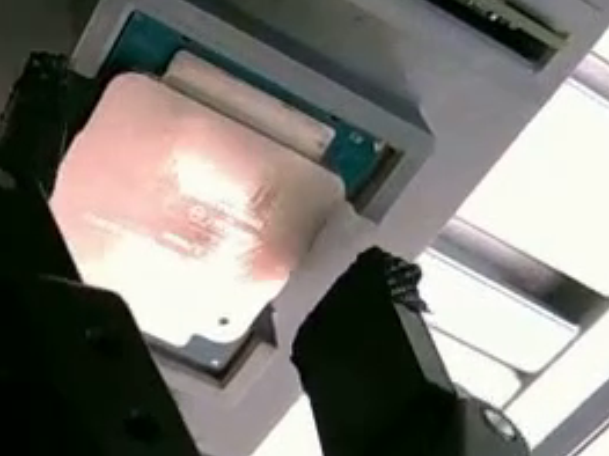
Operator: what is distance of the cpu at pixel (188,207) to the camera
Options: 60.9 cm | 30.1 cm | 14.9 cm | 123.3 cm
Robot: 14.9 cm
Operator: How much farther away does the surface at (202,366) sit than the surface at (133,170)?
Options: 4.5 cm | 2.8 cm
Robot: 2.8 cm
Operator: how much deeper in the frame is the surface at (262,332) than the surface at (72,28)
Options: 2.4 cm | 4.2 cm | 1.3 cm | 7.5 cm
Robot: 2.4 cm
Operator: What's the distance from my viewpoint to the surface at (251,313)?
Options: 32.9 cm | 137.7 cm | 67.3 cm | 16.1 cm
Robot: 16.1 cm
Operator: How far does the surface at (596,410) lie from the point of view of this shot?
Options: 14.5 cm | 21.3 cm
Robot: 21.3 cm
Operator: Distance of the surface at (105,70) from the lens?
Options: 7.5 cm | 4.1 cm | 2.2 cm | 13.8 cm
Robot: 13.8 cm
